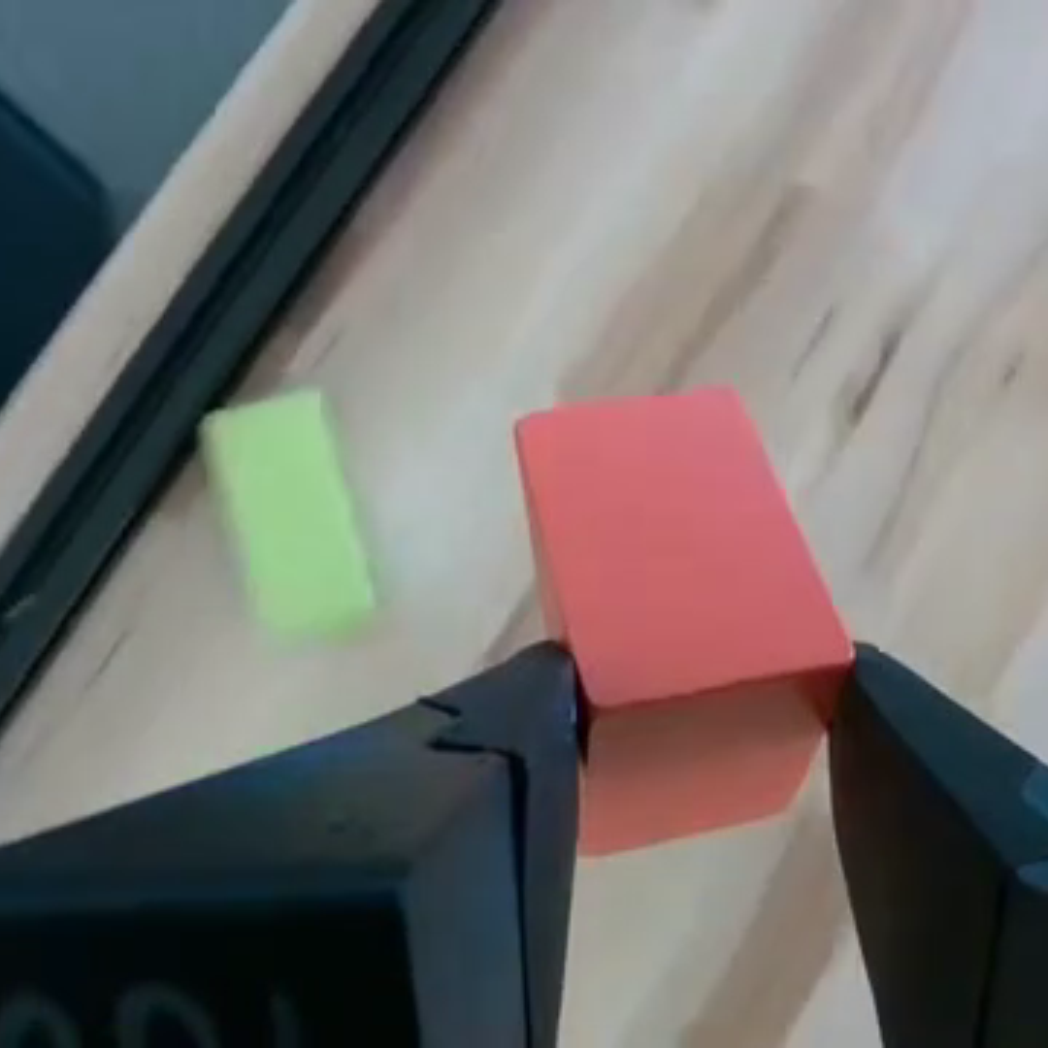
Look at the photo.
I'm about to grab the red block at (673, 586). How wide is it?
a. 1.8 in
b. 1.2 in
b.
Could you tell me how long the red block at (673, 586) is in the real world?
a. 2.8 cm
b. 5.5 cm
b.
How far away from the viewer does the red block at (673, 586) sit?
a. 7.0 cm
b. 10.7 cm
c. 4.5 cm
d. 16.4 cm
b.
